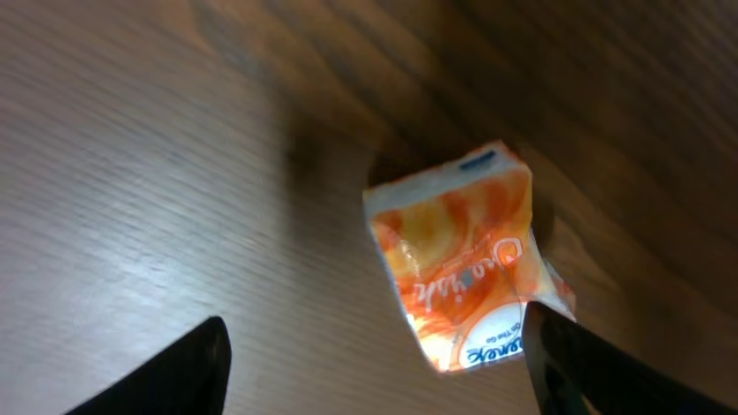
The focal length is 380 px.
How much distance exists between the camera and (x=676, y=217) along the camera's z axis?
0.173 metres

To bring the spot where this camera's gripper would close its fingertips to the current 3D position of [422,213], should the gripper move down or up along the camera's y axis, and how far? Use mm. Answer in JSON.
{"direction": "up", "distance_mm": 32}

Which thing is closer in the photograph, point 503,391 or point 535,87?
point 535,87

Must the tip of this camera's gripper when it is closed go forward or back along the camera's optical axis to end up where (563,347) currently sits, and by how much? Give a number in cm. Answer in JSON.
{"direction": "back", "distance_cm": 1.9}

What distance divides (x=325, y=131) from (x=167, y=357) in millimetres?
87

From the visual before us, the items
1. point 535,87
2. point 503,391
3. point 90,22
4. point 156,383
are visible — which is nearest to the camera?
point 156,383

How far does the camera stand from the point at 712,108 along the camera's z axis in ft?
0.536

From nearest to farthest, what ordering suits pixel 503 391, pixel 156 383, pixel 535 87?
pixel 156 383, pixel 535 87, pixel 503 391

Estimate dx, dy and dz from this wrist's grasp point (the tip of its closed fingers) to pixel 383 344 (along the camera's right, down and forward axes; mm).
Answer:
(8, 24, 65)

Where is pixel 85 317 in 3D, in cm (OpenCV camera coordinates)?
(-10.1, 4.0, 13.4)

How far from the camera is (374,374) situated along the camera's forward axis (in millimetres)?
162

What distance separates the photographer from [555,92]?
0.484 feet

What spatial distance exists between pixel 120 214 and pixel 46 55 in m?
0.053

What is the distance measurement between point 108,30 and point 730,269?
0.287 meters

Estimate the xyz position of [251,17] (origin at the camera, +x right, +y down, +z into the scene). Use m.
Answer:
(-0.037, -0.062, 0.122)

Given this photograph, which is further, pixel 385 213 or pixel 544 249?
pixel 544 249

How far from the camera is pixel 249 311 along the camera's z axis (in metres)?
0.145

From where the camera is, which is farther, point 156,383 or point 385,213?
point 385,213

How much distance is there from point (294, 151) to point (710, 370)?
0.248 meters

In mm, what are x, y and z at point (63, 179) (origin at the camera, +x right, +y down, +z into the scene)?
(-99, -9, 122)

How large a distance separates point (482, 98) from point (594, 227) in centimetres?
8.0

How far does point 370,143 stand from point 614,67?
10.5cm

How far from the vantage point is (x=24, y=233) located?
0.405 feet

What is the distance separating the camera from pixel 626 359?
0.065 meters

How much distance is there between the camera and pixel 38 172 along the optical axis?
12.0 cm

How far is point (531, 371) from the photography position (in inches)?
3.59

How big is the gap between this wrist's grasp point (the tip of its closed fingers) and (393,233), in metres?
0.037
